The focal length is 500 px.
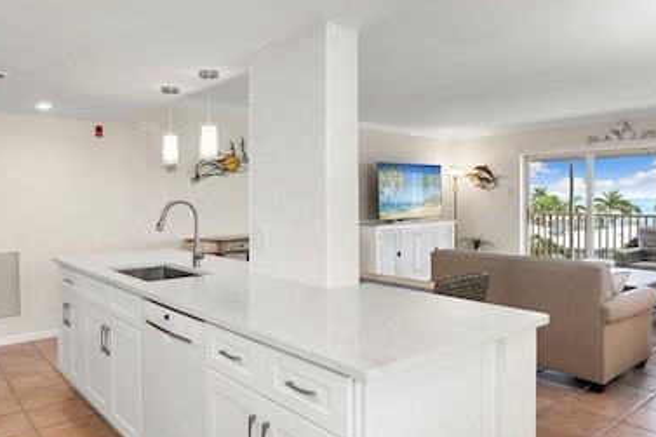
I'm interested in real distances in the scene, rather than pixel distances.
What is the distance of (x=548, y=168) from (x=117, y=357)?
728 cm

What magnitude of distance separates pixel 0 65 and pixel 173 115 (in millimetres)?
2488

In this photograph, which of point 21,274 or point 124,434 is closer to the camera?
point 124,434

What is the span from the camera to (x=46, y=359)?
13.4 ft

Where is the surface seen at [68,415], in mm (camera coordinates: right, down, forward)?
(-1622, 1222, 3034)

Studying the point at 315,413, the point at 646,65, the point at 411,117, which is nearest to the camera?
the point at 315,413

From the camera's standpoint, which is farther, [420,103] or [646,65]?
[420,103]

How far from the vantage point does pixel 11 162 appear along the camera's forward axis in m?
4.49

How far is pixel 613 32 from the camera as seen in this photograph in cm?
338

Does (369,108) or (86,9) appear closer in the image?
(86,9)

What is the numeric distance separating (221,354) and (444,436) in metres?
0.79

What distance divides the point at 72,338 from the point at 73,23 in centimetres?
199

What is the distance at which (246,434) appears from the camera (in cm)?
168

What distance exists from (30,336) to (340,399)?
4.43 meters

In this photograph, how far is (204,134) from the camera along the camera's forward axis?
10.8ft

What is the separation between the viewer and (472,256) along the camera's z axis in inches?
162

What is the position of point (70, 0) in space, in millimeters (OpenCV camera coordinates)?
(-1114, -939, 2035)

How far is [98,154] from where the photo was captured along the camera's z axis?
4996 millimetres

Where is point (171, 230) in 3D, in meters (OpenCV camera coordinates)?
(-1.76, 0.13, 5.44)

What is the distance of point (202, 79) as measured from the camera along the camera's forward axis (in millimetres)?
3412

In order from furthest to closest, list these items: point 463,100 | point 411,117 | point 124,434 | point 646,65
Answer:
point 411,117
point 463,100
point 646,65
point 124,434

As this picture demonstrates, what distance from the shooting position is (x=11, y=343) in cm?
450

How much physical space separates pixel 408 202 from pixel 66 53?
18.8ft
